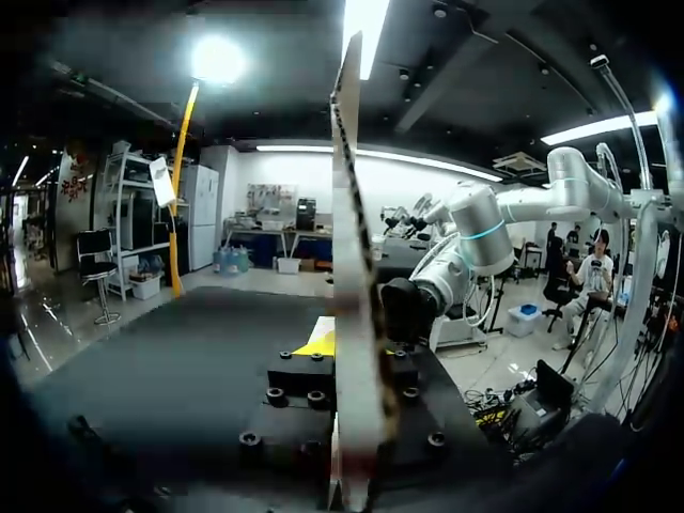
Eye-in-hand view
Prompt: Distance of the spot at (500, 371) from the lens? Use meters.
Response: Roughly 1.253 m from the viewpoint.

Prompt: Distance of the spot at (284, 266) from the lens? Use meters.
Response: Roughly 4.042 m from the viewpoint.

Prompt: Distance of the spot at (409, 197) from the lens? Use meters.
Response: Roughly 4.960 m from the viewpoint.

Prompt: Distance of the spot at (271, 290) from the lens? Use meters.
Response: Roughly 3.048 m from the viewpoint.

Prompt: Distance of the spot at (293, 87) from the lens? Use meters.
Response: Roughly 2.957 m from the viewpoint.

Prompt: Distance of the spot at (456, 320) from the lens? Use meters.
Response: Roughly 1.574 m from the viewpoint.

